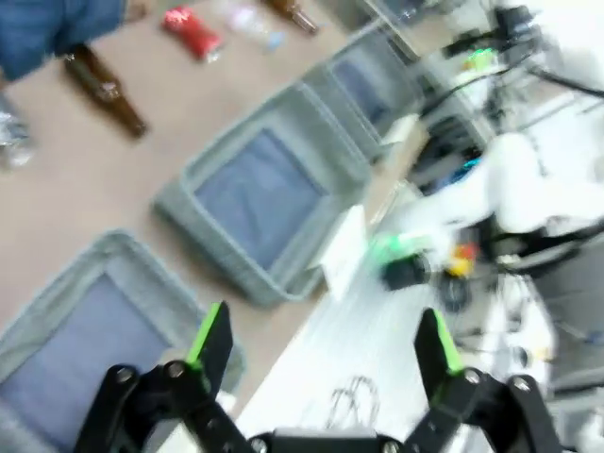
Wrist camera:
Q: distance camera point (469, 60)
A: 174.0 cm
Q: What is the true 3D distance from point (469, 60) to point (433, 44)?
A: 36.1 cm
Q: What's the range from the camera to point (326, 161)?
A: 59.1 cm
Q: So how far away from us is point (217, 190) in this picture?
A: 49.5 cm
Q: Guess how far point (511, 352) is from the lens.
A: 92.0 cm
